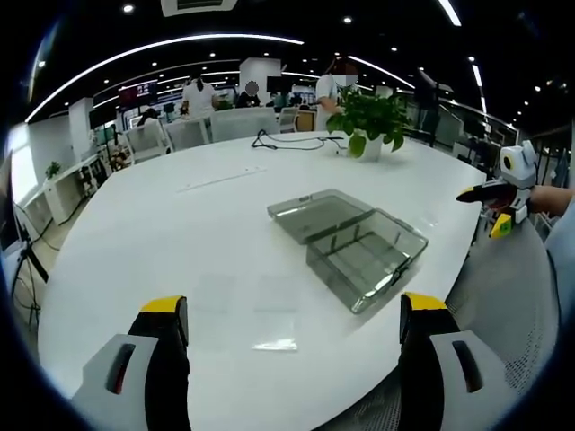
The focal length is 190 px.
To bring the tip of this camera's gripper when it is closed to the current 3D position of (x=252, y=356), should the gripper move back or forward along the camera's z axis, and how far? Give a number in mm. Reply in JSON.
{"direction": "forward", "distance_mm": 36}

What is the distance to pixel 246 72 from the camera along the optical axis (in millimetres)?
4149

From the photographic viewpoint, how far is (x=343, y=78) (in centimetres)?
125.6

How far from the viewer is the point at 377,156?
730mm

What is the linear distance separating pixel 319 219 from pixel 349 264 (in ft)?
0.296

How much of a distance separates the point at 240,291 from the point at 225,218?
0.175 meters

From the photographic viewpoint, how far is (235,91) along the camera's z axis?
4551 millimetres

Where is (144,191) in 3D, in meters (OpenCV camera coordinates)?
(-0.473, -0.073, 0.469)

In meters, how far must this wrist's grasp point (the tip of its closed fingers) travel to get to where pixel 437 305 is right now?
0.088

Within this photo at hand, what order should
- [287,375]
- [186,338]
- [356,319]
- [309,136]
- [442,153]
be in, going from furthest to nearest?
[442,153] > [309,136] > [356,319] > [287,375] > [186,338]

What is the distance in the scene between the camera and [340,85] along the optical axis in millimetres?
1333

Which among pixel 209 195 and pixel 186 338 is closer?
pixel 186 338

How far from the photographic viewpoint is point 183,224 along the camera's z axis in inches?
13.30

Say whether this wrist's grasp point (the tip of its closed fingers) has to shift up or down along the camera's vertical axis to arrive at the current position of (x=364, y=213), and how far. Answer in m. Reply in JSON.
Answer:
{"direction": "up", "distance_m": 0.061}

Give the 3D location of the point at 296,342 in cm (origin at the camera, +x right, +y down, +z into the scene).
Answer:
(0.5, 13.6, 16.9)

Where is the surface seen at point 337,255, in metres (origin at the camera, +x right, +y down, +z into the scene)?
(0.069, 0.062, 0.280)

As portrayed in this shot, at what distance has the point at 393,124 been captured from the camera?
0.565 meters

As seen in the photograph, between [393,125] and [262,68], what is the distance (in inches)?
212.59

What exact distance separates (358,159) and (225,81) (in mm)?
5646

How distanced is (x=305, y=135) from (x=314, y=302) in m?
1.108

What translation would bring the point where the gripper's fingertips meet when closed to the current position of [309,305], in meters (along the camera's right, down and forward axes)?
(0.017, 0.051, 0.093)

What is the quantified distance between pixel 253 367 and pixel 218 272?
0.469ft

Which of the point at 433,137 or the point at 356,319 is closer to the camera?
the point at 356,319

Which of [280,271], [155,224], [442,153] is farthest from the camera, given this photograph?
[442,153]

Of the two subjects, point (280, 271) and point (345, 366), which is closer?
point (345, 366)

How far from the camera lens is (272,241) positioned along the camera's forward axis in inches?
12.10

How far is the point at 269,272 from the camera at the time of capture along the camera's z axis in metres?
0.252
